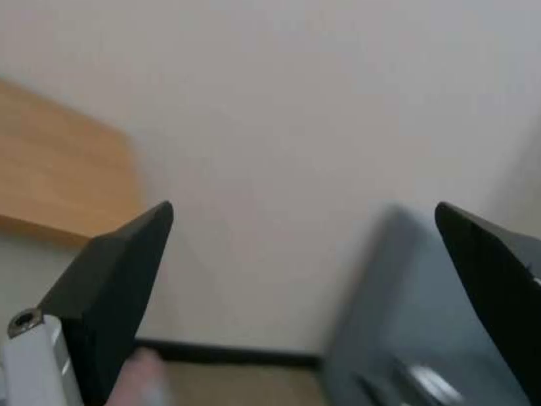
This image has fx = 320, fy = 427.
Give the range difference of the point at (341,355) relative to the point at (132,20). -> 22.4 in
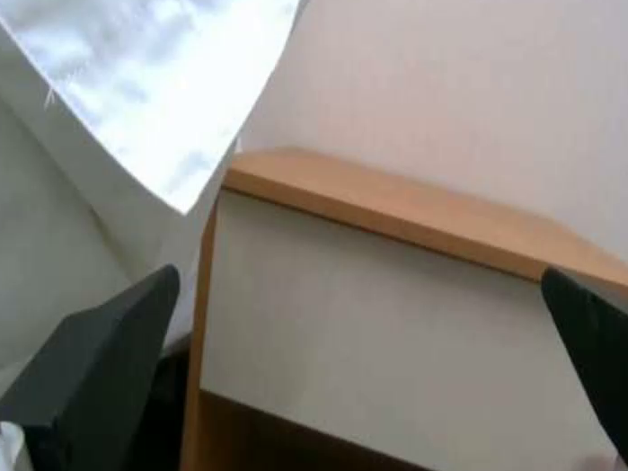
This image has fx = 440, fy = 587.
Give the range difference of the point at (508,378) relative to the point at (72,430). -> 10.8 in
